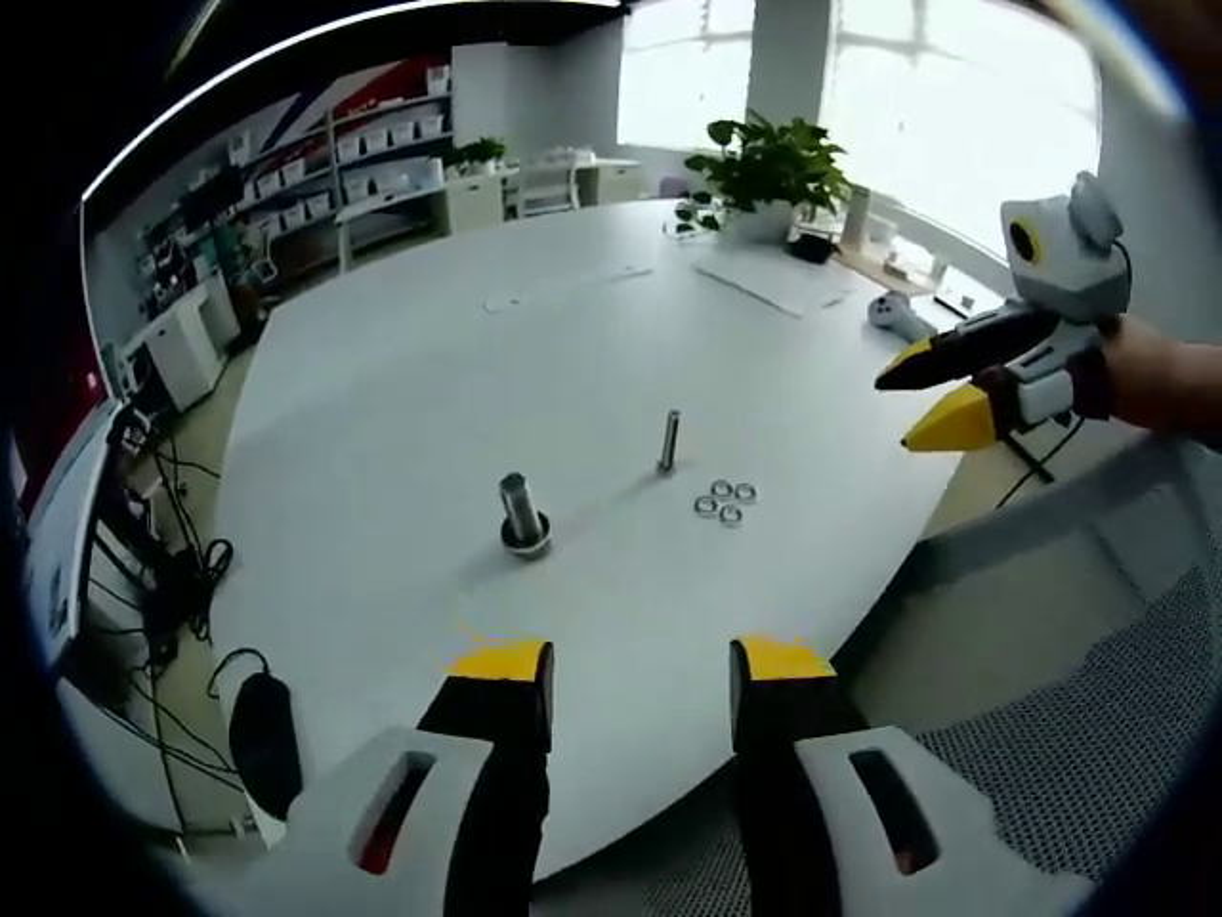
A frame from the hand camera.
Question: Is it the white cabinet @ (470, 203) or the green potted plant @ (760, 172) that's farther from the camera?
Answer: the white cabinet

